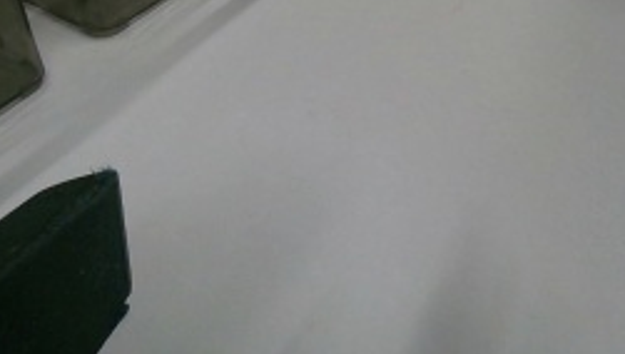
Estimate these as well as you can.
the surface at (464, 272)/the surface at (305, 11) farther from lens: surface at (305, 11)
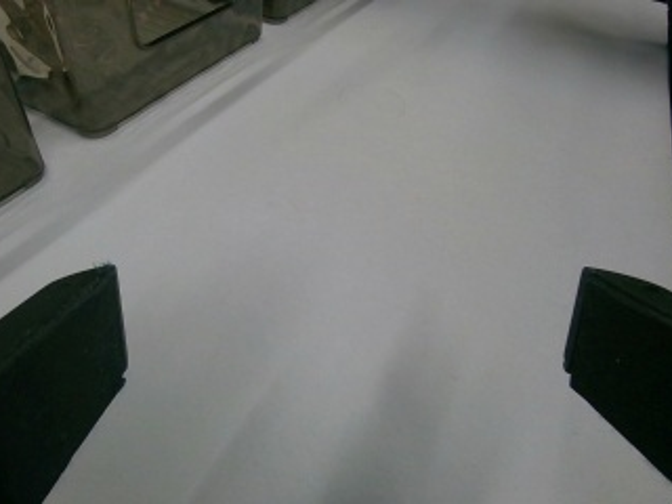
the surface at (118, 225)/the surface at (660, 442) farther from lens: surface at (118, 225)
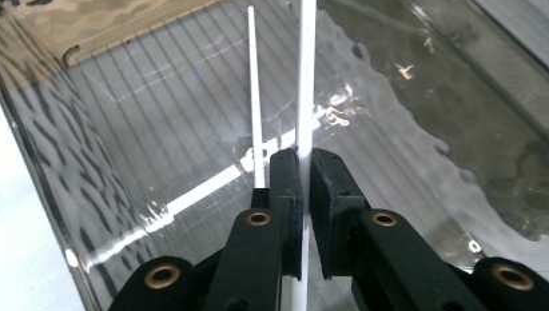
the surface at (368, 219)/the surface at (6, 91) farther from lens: surface at (6, 91)
